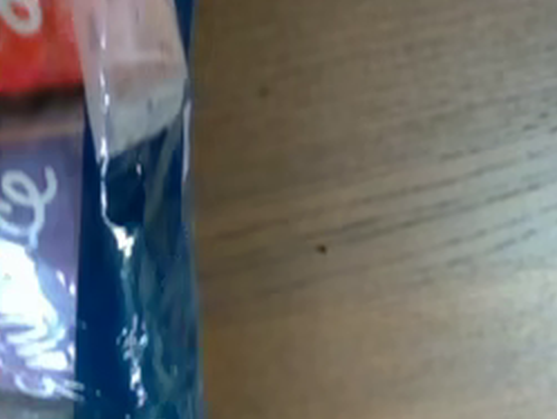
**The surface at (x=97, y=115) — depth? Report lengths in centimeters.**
~10.0 cm.

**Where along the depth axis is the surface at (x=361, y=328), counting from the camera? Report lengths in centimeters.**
~21.0 cm.

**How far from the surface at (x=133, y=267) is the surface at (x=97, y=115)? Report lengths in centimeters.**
~2.6 cm.

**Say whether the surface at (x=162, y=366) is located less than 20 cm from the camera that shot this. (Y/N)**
Y.

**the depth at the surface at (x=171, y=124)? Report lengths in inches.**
~4.3 in.

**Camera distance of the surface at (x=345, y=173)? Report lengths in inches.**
~7.3 in.

